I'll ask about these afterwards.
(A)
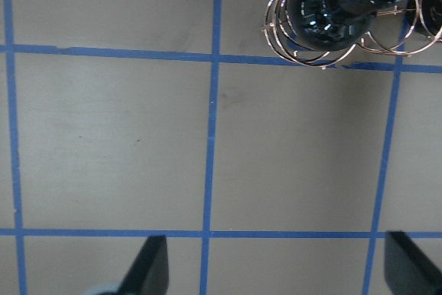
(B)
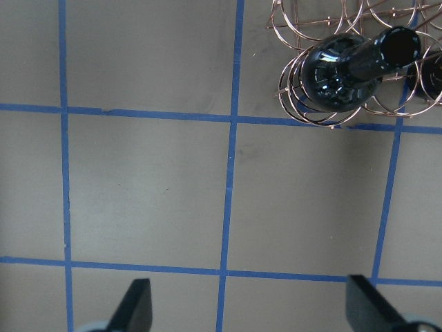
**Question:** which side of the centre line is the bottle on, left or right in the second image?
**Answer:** Right.

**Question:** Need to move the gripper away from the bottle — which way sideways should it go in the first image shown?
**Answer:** Left.

